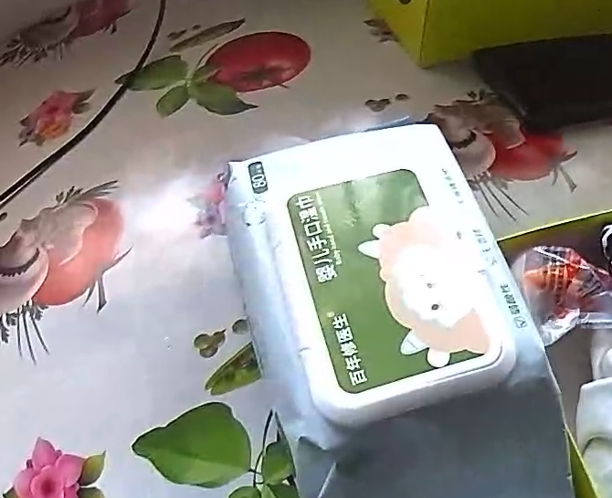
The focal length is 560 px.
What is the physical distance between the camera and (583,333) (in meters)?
0.198

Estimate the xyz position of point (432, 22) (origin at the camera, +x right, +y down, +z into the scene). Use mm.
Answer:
(65, -139, 314)

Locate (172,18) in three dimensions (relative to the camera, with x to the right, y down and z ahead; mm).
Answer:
(-111, -182, 405)

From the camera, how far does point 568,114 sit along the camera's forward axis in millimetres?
303

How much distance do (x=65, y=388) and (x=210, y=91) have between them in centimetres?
19.4

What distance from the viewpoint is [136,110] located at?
1.131 feet

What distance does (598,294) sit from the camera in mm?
201

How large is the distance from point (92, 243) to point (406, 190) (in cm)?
17.3

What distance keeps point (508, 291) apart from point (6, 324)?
245 mm

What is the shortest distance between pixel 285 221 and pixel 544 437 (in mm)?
116

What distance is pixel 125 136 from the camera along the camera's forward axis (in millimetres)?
331

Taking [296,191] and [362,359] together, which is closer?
[362,359]

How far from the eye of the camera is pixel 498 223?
26.8cm

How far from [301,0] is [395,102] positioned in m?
0.143

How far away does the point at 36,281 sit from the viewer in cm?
28.0

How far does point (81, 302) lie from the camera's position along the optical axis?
0.879 ft

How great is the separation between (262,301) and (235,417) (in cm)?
6.3

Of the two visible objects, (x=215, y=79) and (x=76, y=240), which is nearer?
(x=76, y=240)

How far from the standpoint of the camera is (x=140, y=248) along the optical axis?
0.281 meters

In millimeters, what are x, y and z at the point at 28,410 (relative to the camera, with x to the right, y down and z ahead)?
(-137, 65, 240)

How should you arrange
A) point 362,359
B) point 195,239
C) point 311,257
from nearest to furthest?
point 362,359, point 311,257, point 195,239

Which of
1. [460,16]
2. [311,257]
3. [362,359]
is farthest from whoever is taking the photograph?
[460,16]

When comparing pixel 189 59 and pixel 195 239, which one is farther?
pixel 189 59
